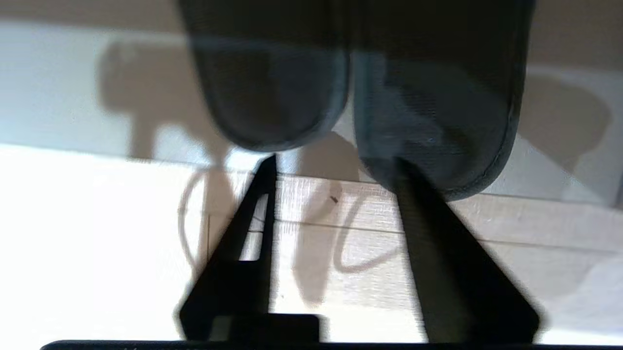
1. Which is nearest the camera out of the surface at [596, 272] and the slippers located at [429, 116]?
slippers located at [429, 116]
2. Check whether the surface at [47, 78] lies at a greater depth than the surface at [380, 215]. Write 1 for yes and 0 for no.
0
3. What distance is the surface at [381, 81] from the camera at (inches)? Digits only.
6
